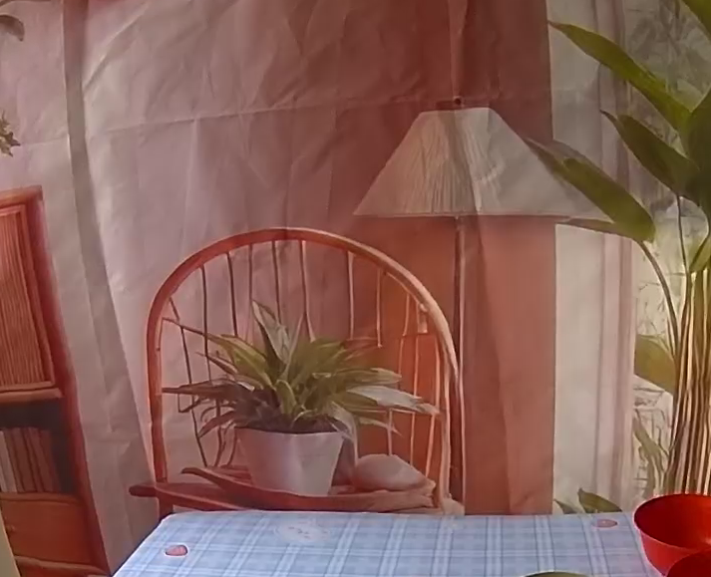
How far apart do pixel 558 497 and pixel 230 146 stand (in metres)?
0.600

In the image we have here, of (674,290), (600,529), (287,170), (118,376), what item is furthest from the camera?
(118,376)

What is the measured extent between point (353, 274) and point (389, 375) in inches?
5.14

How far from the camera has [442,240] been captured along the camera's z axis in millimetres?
863

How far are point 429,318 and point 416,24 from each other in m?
0.349

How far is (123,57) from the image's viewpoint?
3.001 ft

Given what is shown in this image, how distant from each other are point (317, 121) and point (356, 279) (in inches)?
7.71

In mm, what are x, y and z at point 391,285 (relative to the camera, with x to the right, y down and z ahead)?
(42, -4, 885)

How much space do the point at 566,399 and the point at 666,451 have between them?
0.145 meters

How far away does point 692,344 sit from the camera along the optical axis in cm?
81.6

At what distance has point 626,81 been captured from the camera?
783mm

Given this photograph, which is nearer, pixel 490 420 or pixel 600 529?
pixel 600 529

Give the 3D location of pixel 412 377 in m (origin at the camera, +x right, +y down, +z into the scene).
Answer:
(0.069, 0.107, 0.902)

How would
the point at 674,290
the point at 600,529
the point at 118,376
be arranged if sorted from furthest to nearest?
1. the point at 118,376
2. the point at 674,290
3. the point at 600,529

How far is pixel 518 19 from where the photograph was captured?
2.621 ft

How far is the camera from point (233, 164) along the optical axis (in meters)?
0.906

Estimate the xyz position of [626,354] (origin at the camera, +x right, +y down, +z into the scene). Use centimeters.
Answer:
(32.0, 7.1, 84.0)

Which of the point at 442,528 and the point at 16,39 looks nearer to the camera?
the point at 442,528

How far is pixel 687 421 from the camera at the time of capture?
0.832 m

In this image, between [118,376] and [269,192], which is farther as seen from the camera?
[118,376]

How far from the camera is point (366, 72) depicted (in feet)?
2.785

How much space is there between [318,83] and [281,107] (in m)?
0.053

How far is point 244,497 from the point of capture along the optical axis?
0.984 meters
